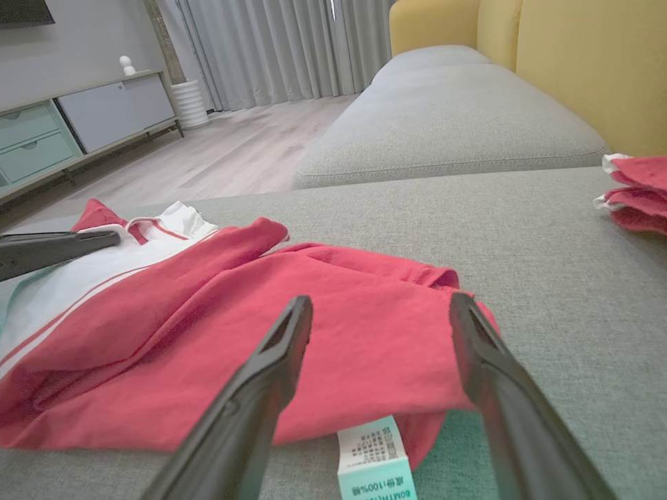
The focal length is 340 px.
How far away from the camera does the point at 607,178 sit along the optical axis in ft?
1.027

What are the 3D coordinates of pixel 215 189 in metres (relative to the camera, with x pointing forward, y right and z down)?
(1.702, -0.546, -0.276)

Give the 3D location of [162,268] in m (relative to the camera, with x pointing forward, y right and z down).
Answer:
(0.214, -0.100, 0.011)

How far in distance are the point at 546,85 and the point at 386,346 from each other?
1075 mm

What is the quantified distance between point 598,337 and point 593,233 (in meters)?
0.104

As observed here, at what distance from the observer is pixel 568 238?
0.226 meters

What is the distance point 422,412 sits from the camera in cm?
12.4

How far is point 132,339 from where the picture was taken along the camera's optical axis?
0.195 m

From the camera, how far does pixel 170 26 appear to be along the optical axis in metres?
3.285

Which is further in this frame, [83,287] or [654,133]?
[654,133]

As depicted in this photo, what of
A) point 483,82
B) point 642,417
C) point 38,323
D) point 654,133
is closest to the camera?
point 642,417

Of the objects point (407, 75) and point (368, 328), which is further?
point (407, 75)

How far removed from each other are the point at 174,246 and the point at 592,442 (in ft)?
0.944

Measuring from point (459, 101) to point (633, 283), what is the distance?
0.657 meters

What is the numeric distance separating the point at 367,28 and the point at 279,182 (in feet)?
7.875

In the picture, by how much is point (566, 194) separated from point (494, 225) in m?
0.092

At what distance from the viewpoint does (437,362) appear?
5.14 inches

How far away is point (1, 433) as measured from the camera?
0.180 metres

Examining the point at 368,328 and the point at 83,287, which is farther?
the point at 83,287

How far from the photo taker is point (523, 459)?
5.5cm

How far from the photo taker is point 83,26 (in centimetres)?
259.5

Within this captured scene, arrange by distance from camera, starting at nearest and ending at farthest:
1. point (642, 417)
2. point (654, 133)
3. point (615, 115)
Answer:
point (642, 417) < point (654, 133) < point (615, 115)

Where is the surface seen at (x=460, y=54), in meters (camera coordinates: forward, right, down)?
(1.693, 0.630, -0.967)
